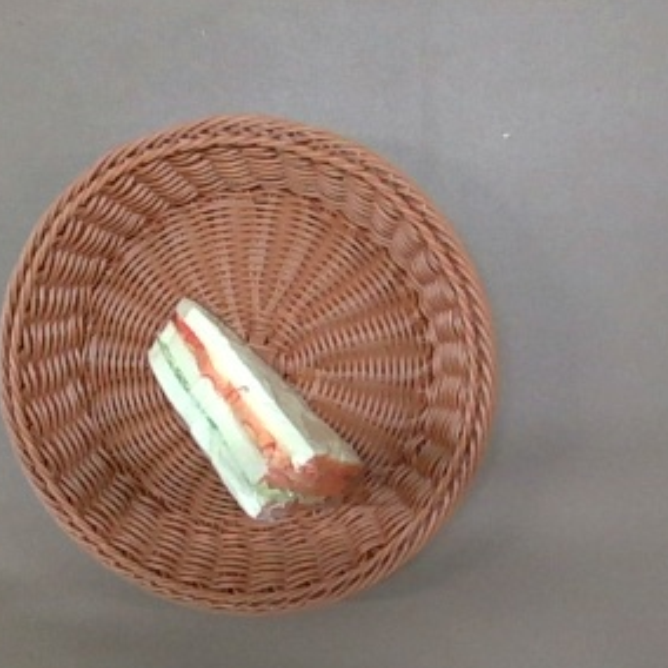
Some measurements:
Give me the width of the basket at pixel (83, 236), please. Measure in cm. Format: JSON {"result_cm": 28.9}
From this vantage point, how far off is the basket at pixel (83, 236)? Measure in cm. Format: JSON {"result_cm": 54.1}
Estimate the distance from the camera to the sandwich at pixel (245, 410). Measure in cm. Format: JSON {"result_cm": 50.0}
